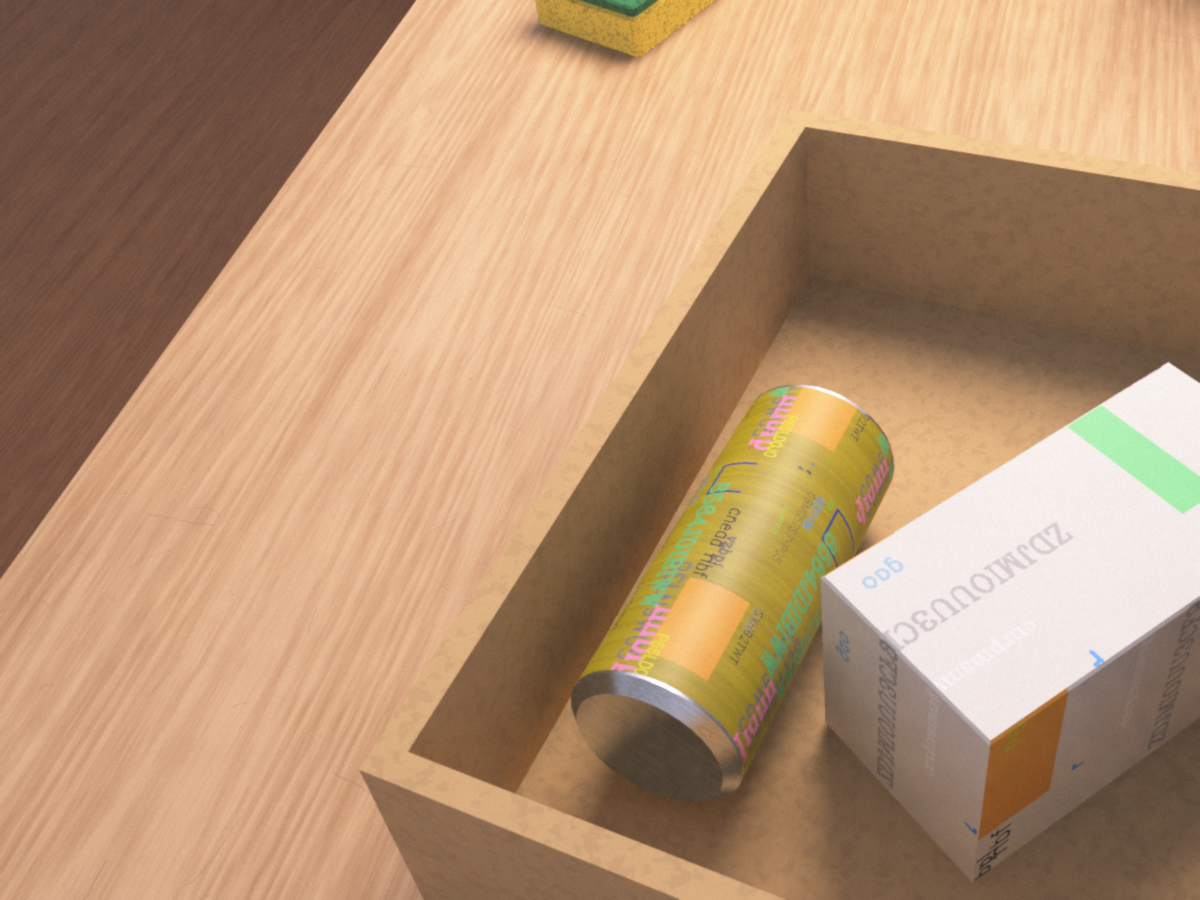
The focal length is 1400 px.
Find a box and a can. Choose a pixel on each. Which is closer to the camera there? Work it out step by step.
Box: at (1028, 627), depth ≈ 35.4 cm
Can: at (734, 597), depth ≈ 39.2 cm
Comparison: 35.4 < 39.2
Answer: box
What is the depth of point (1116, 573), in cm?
36.2
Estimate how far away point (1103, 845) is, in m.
0.389
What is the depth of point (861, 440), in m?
0.441
